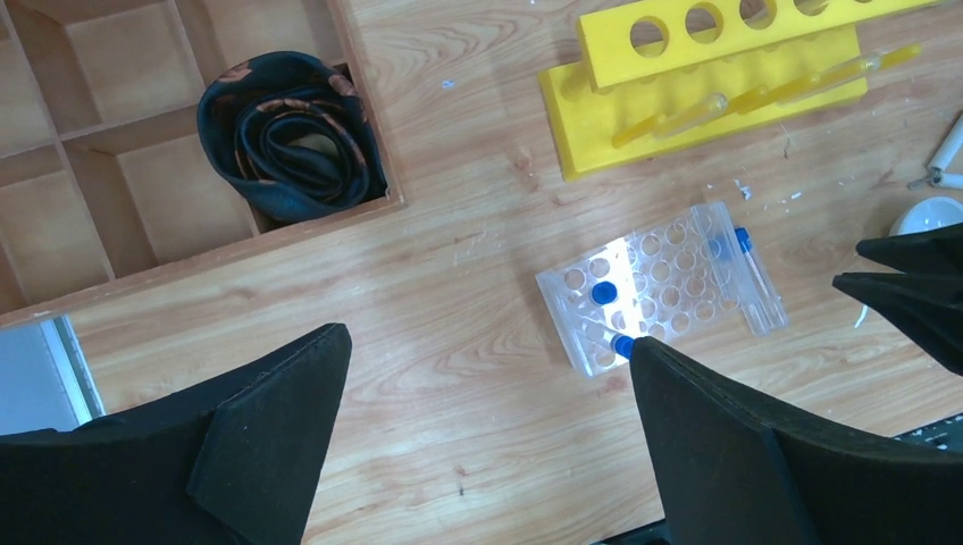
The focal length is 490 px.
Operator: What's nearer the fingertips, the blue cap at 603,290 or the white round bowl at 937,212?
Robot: The blue cap
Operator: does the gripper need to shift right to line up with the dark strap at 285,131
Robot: No
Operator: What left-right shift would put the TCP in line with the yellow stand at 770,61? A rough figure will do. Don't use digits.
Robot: Right by twenty centimetres
